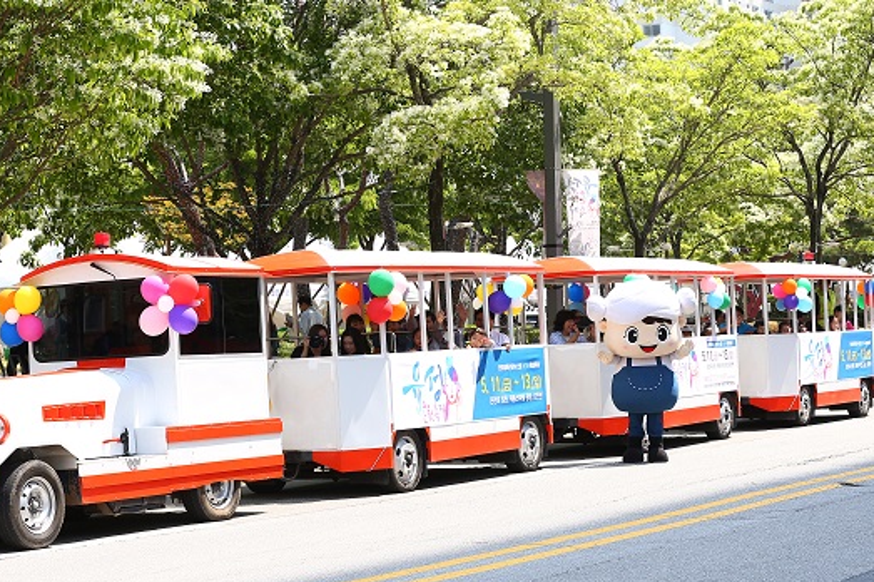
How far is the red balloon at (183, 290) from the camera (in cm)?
1450.0
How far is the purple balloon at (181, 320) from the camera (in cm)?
1458.6
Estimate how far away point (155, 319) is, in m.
14.586
